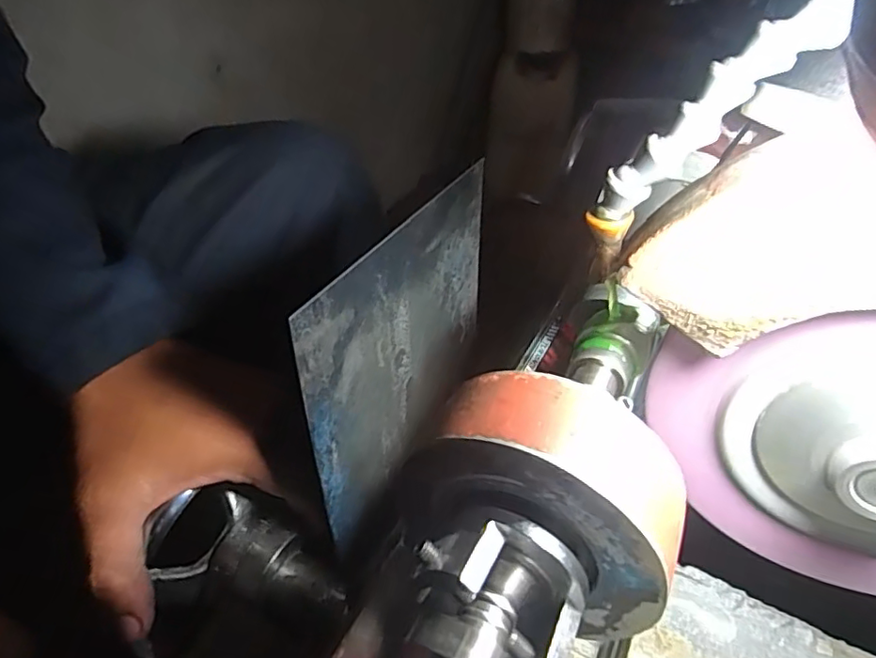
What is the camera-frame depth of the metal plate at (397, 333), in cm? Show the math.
Edges: (482, 160), (341, 554)
True size parallel to the image plane ≈ 22.8 cm
Size in the image = √((482 - 341)² + (554 - 160)²) = 418 px
Focal length ≈ 590 px
Depth = focal length · true size / size in the image = 590 · 22.8 / 418 = 32.2 cm
